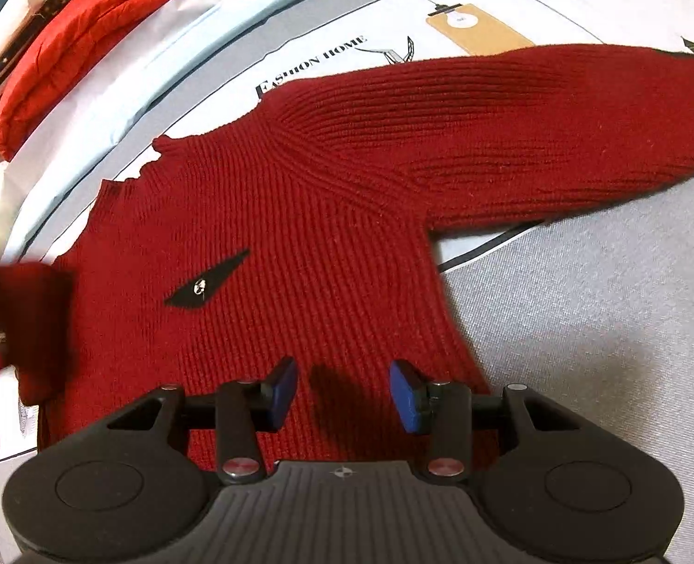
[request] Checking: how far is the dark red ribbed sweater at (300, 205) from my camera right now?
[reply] 22.4 centimeters.
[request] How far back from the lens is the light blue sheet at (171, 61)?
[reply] 43.6 centimeters.
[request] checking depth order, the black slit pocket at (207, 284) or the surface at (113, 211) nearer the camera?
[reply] The black slit pocket at (207, 284).
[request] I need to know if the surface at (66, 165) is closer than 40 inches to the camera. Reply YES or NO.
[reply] YES.
